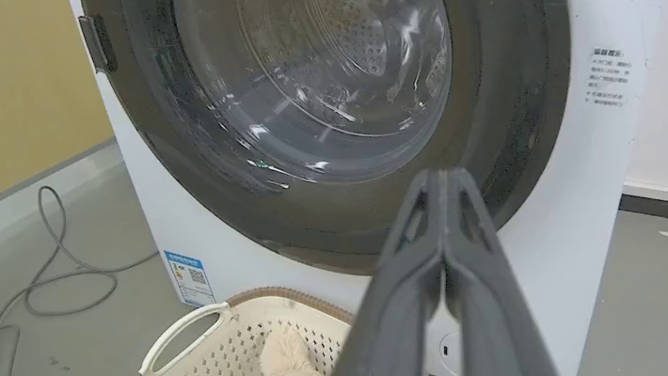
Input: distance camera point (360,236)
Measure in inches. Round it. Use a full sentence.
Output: From the viewpoint of this photo, point (360,236) is 19 in away.
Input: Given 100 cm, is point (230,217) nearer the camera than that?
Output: Yes.
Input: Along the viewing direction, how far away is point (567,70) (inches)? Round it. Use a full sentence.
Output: In this image, the depth of point (567,70) is roughly 11 in.
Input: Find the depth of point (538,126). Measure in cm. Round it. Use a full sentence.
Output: The distance between the lens and point (538,126) is 32 cm.
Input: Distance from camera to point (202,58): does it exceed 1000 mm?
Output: No.
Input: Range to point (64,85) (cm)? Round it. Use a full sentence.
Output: The range from the camera to point (64,85) is 115 cm.
